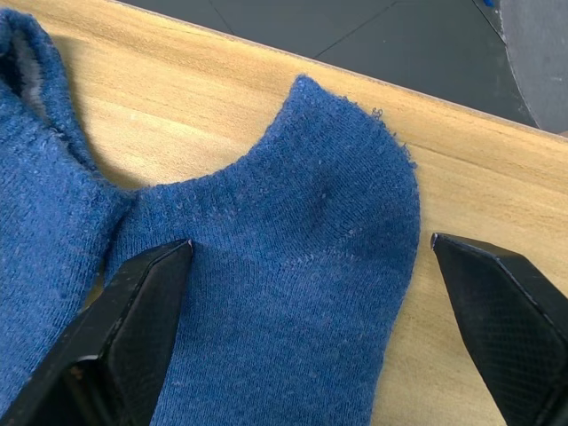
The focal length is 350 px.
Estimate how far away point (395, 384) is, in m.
0.099
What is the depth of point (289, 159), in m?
0.102
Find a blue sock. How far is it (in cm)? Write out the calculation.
Location: (303, 231)
Opposite edges: (111, 251), (415, 251)
Span in pixels = 415 - 111 = 304 px
Physical span ≈ 8.8 cm
Depth = focal length · physical span / span in pixels = 350 · 8.8 / 304 = 10.1 cm
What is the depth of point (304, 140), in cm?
10.3
